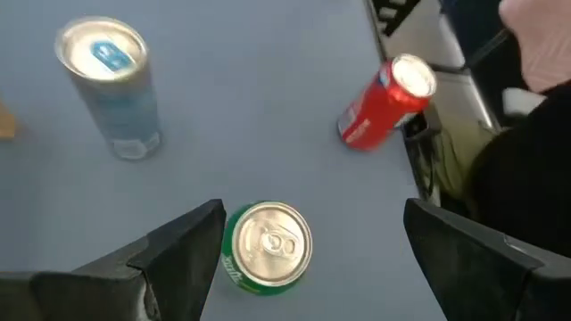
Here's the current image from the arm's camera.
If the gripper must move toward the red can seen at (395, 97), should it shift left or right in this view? right
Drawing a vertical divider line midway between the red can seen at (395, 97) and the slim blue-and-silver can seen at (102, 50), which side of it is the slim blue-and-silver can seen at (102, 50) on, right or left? left
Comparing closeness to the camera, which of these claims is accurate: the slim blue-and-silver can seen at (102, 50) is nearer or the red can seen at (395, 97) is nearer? the slim blue-and-silver can is nearer
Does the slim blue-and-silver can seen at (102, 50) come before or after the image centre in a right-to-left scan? after
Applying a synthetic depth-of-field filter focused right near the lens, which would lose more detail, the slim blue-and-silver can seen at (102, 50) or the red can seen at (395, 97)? the red can
